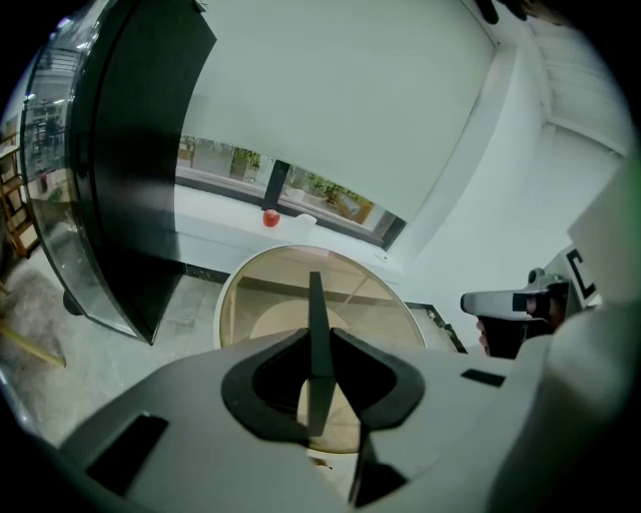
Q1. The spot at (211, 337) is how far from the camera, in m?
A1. It's 0.506 metres away.

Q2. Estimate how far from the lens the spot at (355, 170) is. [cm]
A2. I'd estimate 68.3 centimetres.

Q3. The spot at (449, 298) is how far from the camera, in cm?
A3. Roughly 132.0 centimetres.

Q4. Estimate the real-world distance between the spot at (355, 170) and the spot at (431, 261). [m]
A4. Roughly 0.806 metres.

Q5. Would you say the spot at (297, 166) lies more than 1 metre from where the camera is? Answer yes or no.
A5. no

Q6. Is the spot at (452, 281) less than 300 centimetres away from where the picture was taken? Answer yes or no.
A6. yes

